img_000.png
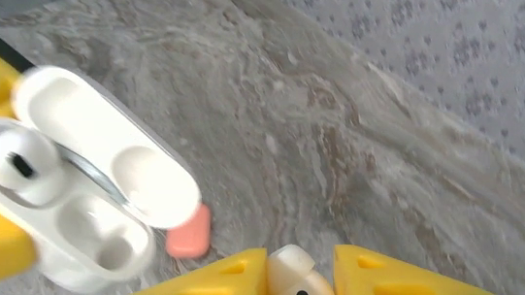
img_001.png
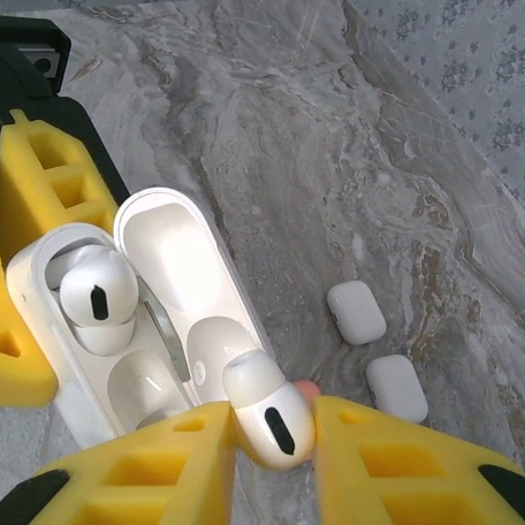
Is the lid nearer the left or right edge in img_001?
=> left
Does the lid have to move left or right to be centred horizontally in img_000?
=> right
